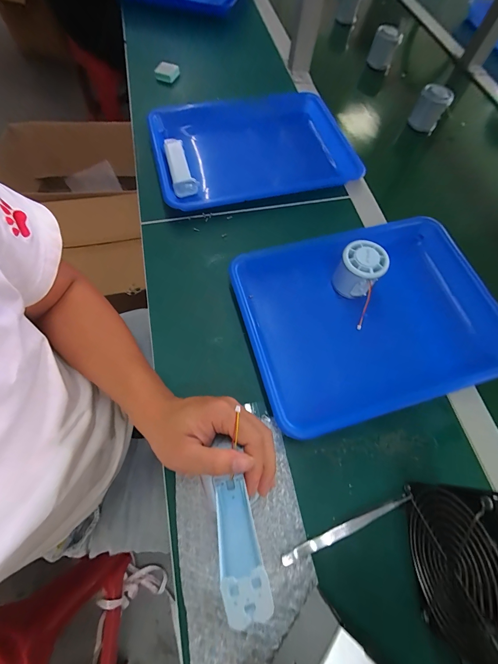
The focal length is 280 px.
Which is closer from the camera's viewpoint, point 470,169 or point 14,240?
point 14,240

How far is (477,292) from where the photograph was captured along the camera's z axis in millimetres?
384

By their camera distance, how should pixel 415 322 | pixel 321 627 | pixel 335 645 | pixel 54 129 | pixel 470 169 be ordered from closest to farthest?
pixel 335 645 → pixel 321 627 → pixel 415 322 → pixel 470 169 → pixel 54 129

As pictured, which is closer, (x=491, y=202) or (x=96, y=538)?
(x=96, y=538)

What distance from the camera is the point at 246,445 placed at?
0.796ft

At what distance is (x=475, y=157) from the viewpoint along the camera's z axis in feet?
2.114

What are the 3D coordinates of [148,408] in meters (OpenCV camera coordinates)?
(-0.097, 0.074, 0.273)

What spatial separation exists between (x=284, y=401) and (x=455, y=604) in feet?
0.695

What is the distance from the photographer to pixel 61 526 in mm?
316

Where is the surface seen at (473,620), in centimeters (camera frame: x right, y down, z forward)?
(16.7, 21.5, 21.2)

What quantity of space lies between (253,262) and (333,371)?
0.600 ft

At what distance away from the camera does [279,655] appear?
0.810 ft

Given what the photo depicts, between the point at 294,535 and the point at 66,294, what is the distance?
14.37 inches

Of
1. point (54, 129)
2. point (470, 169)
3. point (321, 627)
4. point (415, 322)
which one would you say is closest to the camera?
point (321, 627)

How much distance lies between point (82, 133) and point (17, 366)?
1.282 meters

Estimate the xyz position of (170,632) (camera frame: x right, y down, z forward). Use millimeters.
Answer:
(-225, 861, 815)

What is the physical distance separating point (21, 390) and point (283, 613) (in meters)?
0.305

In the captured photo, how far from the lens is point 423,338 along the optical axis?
37.9 centimetres

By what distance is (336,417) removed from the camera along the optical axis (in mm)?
316

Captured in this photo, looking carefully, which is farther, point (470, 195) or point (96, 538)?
point (470, 195)

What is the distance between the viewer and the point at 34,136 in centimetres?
110.2

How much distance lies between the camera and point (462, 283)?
0.392 metres

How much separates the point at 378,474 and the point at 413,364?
0.141 metres
